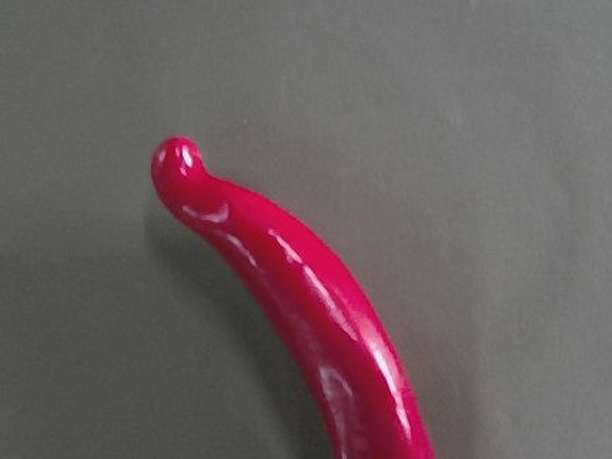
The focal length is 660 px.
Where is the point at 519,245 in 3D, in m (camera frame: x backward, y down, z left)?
(-0.149, 0.004, -0.049)

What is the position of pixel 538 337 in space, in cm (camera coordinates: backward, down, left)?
(-14.9, 2.5, -5.4)

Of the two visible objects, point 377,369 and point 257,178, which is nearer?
point 377,369

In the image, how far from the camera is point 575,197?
15.0 centimetres

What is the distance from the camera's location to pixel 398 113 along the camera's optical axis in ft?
0.50

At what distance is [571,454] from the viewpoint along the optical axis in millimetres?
148

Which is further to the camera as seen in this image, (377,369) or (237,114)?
(237,114)

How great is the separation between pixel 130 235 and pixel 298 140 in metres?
0.04

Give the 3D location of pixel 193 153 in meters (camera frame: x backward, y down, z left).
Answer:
(-0.155, -0.017, 0.025)

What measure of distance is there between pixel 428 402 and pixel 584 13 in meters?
0.10

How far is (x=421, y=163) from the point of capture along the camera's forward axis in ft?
0.50

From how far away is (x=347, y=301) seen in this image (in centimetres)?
14.0

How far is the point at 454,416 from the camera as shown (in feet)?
0.49

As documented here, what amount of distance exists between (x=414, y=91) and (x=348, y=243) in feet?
0.12

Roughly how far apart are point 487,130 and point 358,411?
69 mm

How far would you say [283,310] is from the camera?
0.466ft

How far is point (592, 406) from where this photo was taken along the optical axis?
14.9 cm

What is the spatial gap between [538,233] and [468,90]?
0.119 ft

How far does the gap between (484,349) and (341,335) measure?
36 millimetres

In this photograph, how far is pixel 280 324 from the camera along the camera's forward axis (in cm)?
14.4
